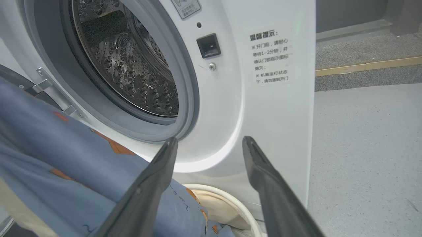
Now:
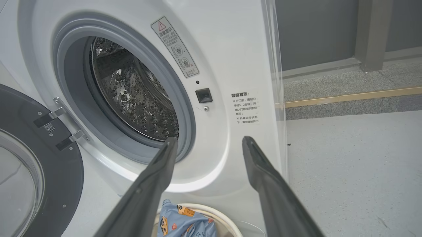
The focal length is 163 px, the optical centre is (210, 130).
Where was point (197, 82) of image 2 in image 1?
[198, 25]
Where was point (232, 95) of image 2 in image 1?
[251, 38]
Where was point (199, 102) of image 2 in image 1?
[203, 56]
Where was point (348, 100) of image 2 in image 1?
[377, 68]
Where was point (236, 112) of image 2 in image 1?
[255, 65]
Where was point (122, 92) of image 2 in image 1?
[117, 63]
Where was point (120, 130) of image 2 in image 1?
[115, 105]
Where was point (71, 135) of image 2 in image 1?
[62, 111]
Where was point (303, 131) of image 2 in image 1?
[322, 104]
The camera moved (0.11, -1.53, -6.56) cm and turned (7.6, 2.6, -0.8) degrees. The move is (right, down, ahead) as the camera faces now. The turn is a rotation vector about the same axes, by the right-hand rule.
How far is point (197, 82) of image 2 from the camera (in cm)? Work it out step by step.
In image 1: (198, 25)
Lens distortion: small
Without the rotation = (198, 25) rotated by (-7.6, -2.6, 0.8) degrees = (193, 53)
Shift in y = 53 - 82 = -29 px
Pixels from centre = 53 - 130 = -77 px
Depth = (focal length × move down - pixels from centre × move ahead) / shift = (163 × (-1.53) - (-77) × (-6.56)) / (-29) = (-249.39 - 505.12) / (-29) = -754.51 / (-29) = 26.0 cm
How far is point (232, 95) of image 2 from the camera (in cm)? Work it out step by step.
In image 1: (251, 38)
Lens distortion: small
Without the rotation = (251, 38) rotated by (-7.6, -2.6, 0.8) degrees = (242, 66)
Shift in y = 66 - 95 = -29 px
Pixels from centre = 66 - 130 = -64 px
Depth = (focal length × move down - pixels from centre × move ahead) / shift = (163 × (-1.53) - (-64) × (-6.56)) / (-29) = (-249.39 - 419.84) / (-29) = -669.23 / (-29) = 23.1 cm
